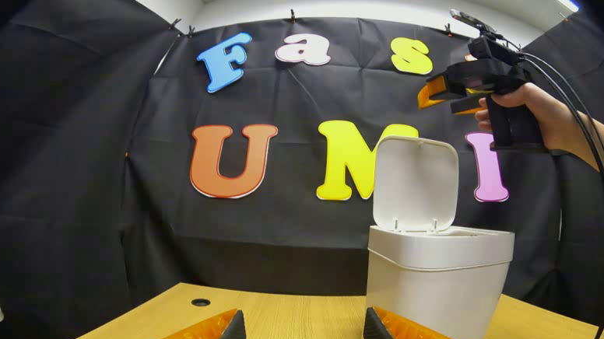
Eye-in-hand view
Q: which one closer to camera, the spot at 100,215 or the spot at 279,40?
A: spot at 100,215
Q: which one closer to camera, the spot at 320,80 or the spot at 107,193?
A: spot at 107,193
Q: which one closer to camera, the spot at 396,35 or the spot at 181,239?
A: spot at 181,239
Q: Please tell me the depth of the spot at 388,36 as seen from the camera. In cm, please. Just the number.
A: 90
